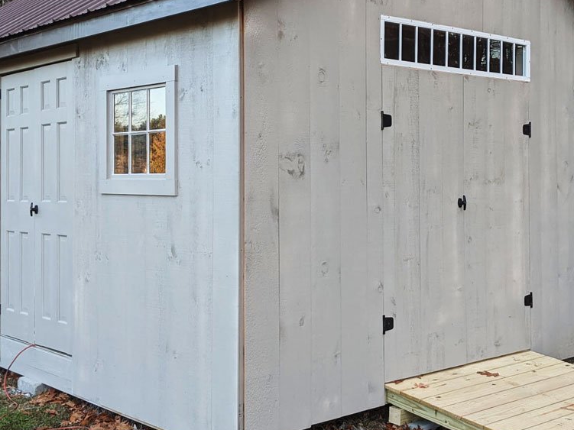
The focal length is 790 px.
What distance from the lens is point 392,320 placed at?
5.28 metres

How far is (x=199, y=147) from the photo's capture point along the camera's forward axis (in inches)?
184

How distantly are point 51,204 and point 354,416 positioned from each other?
2.75m

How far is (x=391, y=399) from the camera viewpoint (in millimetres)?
5207

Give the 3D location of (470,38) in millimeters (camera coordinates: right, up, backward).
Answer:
(1376, 1324, -5782)

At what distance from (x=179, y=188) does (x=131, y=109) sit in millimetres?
759

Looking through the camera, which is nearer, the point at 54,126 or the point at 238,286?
the point at 238,286

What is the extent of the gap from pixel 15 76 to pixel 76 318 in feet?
6.95

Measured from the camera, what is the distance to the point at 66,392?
5.91 metres

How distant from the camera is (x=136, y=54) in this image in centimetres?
512

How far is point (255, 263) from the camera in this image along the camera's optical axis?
4.51 meters

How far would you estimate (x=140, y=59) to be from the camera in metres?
5.08

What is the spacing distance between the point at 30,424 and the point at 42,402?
461 millimetres

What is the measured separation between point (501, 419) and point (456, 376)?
0.83 metres

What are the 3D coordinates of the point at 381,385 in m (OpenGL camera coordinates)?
(0.62, -1.10, -5.23)

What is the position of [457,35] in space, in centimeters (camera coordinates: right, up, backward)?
(125, 132, -567)

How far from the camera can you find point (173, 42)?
4.83 metres

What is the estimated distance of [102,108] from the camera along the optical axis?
5392 mm

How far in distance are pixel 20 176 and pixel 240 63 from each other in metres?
2.88
